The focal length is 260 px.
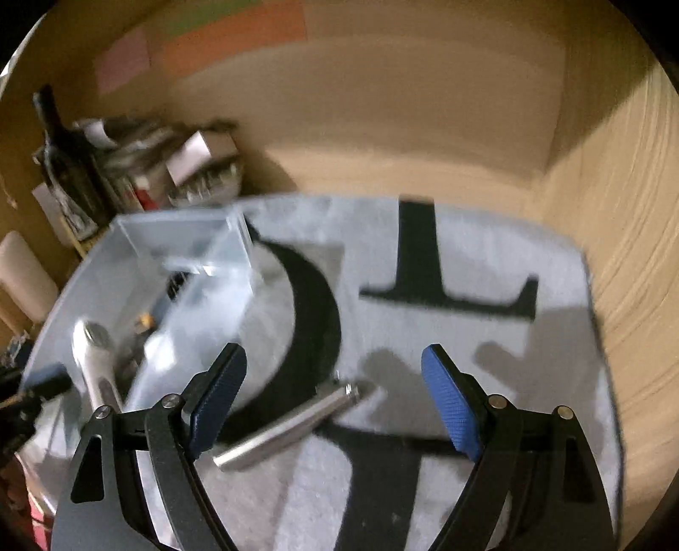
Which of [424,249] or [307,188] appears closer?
[424,249]

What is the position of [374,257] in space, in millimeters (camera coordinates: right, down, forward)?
(38, -21, 237)

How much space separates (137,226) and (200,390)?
0.211 m

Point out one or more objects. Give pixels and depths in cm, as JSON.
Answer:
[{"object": "grey mat", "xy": [488, 263], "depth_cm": 22.0}, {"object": "metal bar", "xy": [293, 420], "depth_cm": 14.0}]

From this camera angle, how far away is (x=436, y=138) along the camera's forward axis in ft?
0.884

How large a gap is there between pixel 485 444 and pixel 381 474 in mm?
97

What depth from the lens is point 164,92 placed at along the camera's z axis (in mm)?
249

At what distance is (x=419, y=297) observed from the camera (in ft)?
0.677

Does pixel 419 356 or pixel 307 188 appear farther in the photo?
pixel 307 188

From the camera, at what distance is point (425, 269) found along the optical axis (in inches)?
8.79

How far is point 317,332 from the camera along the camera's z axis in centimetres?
19.3

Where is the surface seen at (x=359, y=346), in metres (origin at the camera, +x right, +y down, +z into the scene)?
(0.019, 0.047, 0.183)

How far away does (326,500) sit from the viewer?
0.373 ft

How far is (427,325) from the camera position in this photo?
18.8 cm

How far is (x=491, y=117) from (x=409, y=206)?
0.534 feet

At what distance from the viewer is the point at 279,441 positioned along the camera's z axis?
0.135 m

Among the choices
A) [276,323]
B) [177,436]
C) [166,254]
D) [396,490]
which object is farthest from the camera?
[166,254]

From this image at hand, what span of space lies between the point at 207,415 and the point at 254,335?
0.124 m
